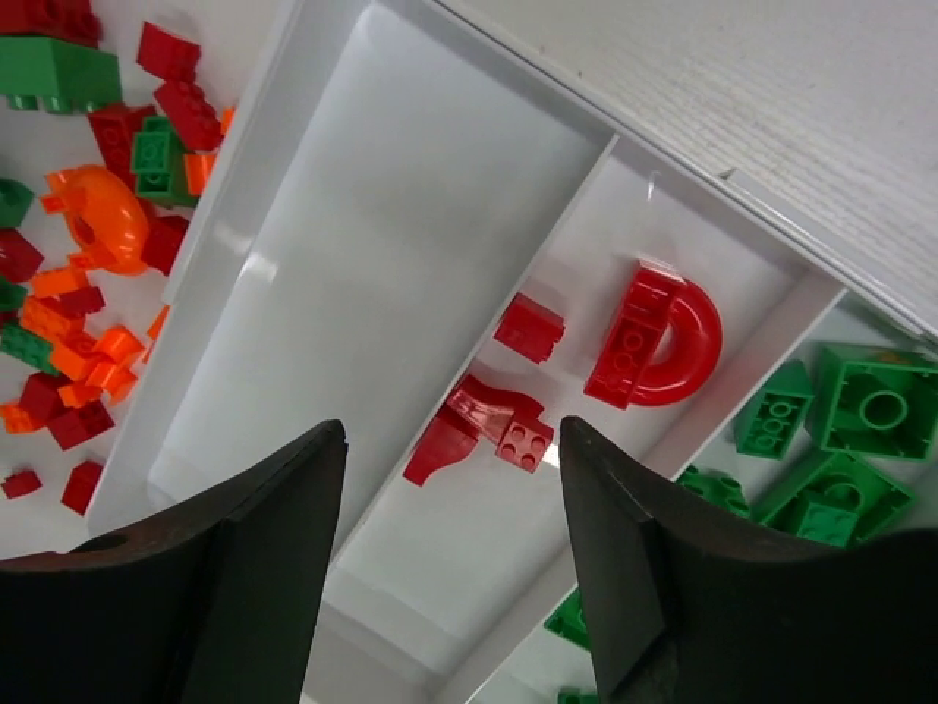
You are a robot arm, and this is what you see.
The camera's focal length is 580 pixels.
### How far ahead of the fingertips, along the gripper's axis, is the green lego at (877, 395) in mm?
27 mm

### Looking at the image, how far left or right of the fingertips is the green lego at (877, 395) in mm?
right: 136 mm

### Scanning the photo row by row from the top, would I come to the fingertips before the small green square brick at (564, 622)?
yes

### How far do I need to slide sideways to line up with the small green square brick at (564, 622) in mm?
right: 45 mm

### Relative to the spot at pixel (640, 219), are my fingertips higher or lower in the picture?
lower

